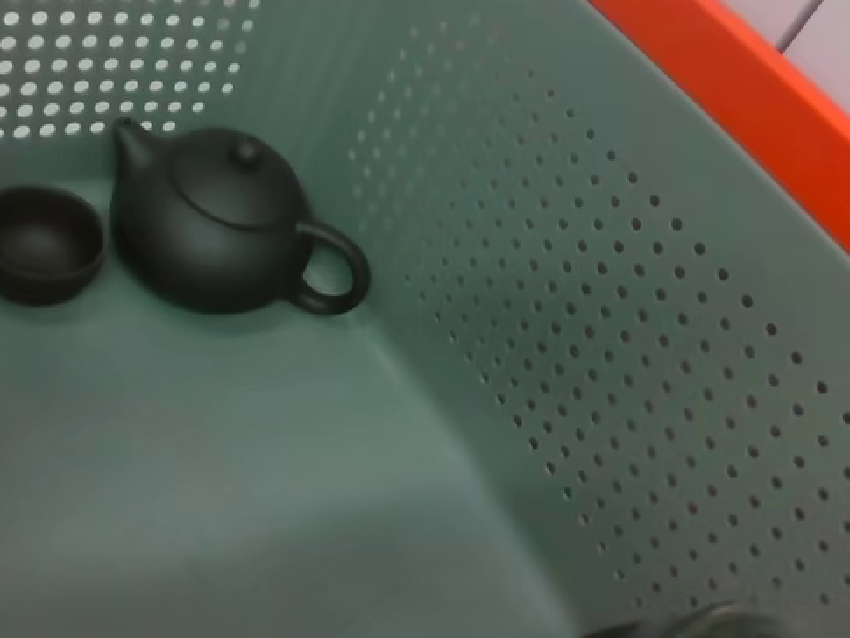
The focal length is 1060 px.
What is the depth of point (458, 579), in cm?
36.4
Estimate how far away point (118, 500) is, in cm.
34.4
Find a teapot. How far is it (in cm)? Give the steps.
Pixel: (216, 230)
Opposite edges: (111, 209), (343, 234)
Size in the image = sqrt((343 - 111)^2 + (234 - 209)^2) = 233 px
Actual size ≈ 9.0 cm
Distance = focal length * actual size / size in the image = 1060 * 9.0 / 233 = 40.9 cm
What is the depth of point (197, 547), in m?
0.341
